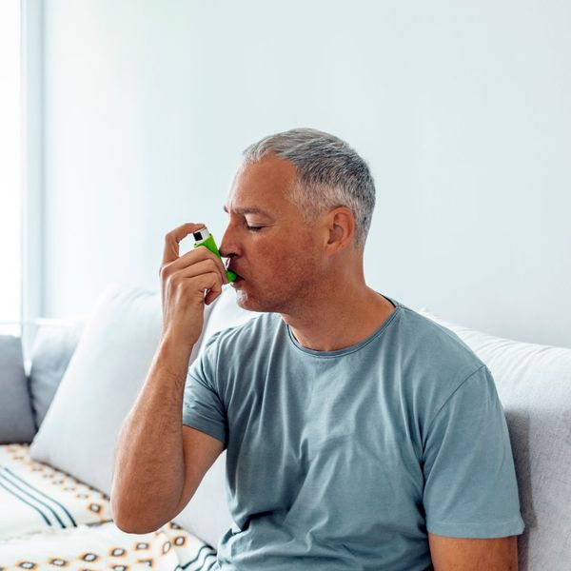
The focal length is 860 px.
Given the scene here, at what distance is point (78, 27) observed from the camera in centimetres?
336

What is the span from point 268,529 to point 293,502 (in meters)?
0.06

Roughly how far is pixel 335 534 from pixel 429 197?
832 mm

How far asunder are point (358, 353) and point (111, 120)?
209 centimetres

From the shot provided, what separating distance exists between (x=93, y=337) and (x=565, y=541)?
62.4 inches

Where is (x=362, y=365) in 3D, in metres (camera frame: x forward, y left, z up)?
(1.28, -0.11, -0.12)

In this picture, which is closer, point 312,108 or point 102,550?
point 102,550

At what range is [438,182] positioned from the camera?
180 cm

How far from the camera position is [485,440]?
1.14 meters

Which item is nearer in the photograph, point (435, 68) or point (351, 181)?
point (351, 181)

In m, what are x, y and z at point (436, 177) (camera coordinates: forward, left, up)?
(1.81, -0.32, 0.23)

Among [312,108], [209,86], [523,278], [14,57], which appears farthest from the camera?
[14,57]

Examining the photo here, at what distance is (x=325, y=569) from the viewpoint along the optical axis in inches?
49.1

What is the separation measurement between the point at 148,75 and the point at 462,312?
157cm

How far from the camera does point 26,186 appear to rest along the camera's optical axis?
3676mm

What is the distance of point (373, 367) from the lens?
128cm

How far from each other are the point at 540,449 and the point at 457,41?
921 millimetres

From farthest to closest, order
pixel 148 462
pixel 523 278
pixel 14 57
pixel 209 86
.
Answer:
pixel 14 57, pixel 209 86, pixel 523 278, pixel 148 462

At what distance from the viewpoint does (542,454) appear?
1.17 m

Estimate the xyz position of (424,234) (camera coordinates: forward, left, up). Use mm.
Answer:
(1846, -300, 110)

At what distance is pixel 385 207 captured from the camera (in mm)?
1940

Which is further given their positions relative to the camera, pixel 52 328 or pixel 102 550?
pixel 52 328

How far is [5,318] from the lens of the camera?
371 cm
